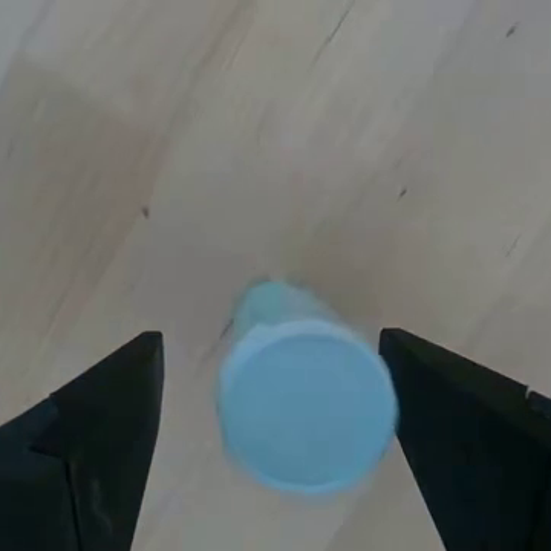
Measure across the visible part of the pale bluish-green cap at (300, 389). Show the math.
Physical size ~ 2.6 cm
Edges: (237, 461), (352, 330)
Size in pixels = sqrt((352 - 237)**2 + (461 - 330)**2) = 174 px
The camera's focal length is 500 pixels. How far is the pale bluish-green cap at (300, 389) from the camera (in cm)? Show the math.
Distance from the camera = focal length * physical size / size in pixels = 500 * 2.6 / 174 = 7.5 cm
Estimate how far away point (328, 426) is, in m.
0.073
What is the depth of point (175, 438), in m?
0.138
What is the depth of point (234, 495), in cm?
14.0
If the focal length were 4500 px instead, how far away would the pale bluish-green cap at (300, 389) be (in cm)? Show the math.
Distance from the camera = focal length * physical size / size in pixels = 4500 * 2.6 / 174 = 67.2 cm
